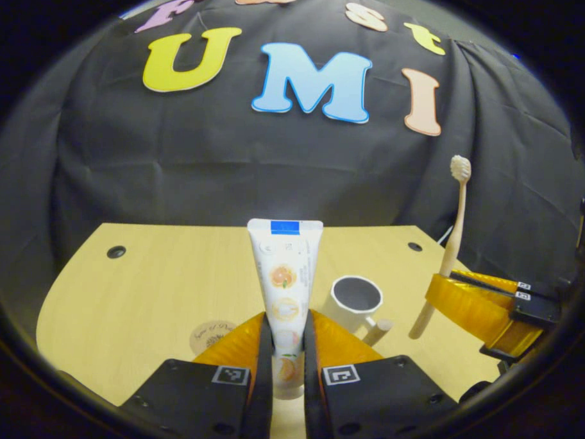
- more distant: point (116, 226) or point (145, 324): point (116, 226)
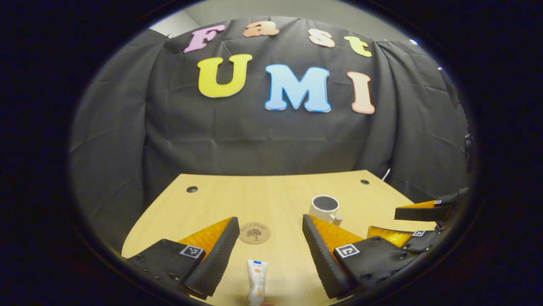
- more distant: point (354, 240) or point (332, 187): point (332, 187)
